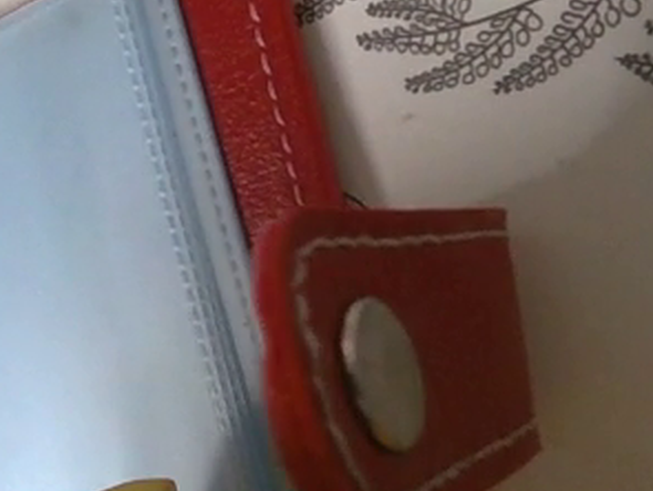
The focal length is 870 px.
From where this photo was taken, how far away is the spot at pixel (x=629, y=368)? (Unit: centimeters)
Roughly 8.4 cm.
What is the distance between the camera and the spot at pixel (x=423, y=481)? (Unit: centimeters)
Roughly 6.7 cm.
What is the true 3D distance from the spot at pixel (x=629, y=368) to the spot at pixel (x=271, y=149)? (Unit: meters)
Roughly 0.042 m.
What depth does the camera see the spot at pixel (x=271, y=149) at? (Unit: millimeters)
Roughly 95 mm.
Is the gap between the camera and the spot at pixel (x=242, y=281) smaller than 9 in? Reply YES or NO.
YES.
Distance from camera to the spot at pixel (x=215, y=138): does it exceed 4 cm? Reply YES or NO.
YES.
